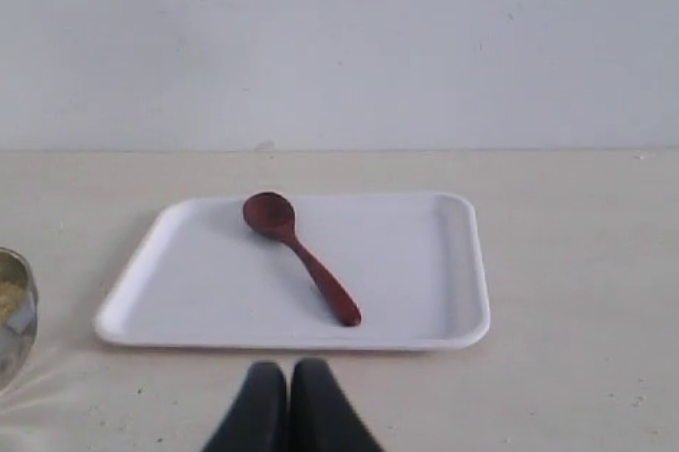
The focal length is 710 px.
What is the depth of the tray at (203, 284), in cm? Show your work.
Physical size ≈ 26.1 cm
Edges: (122, 272), (484, 272)
Size in pixels = 484 − 122 = 362 px
Distance from the camera = focal length × physical size ÷ size in pixels = 710 × 26.1 ÷ 362 = 51.2 cm
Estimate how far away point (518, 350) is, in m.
0.43
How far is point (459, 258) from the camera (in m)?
0.52
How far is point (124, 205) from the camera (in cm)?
65.1
